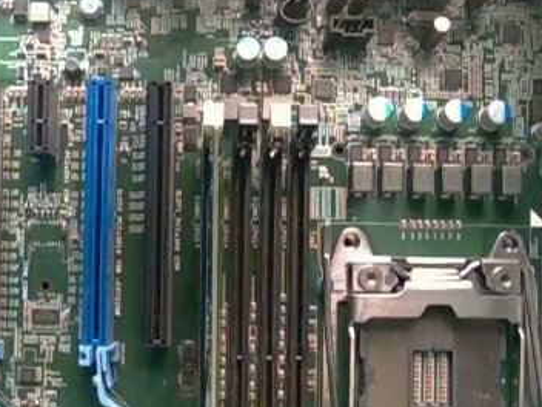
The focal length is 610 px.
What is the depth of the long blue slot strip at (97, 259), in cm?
20.3
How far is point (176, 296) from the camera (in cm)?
21.4
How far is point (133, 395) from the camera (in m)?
0.213
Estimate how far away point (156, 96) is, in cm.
20.6
